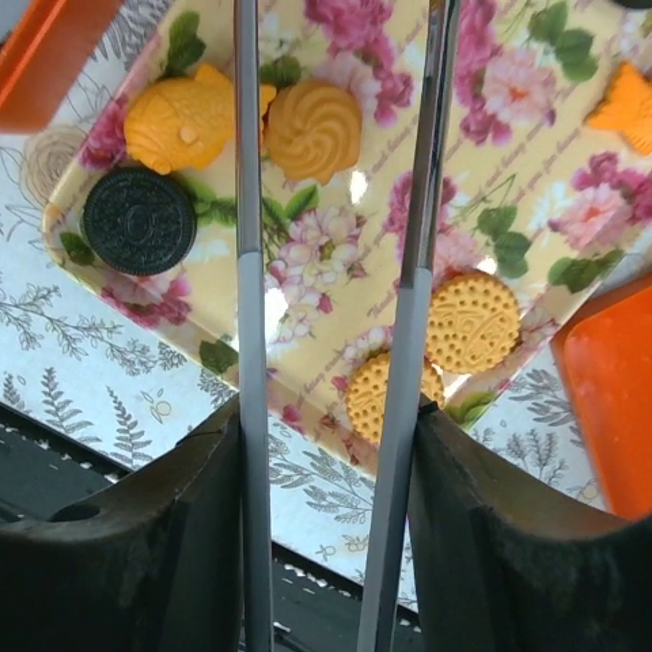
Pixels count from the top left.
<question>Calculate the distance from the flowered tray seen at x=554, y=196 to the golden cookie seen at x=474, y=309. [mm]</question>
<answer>63 mm or so.</answer>
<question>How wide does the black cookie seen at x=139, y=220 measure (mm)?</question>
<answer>I'd put it at 45 mm.</answer>
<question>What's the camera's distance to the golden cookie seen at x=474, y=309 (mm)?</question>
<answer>Close to 270 mm.</answer>
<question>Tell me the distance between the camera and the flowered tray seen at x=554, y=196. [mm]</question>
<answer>The camera is 268 mm from the flowered tray seen at x=554, y=196.</answer>
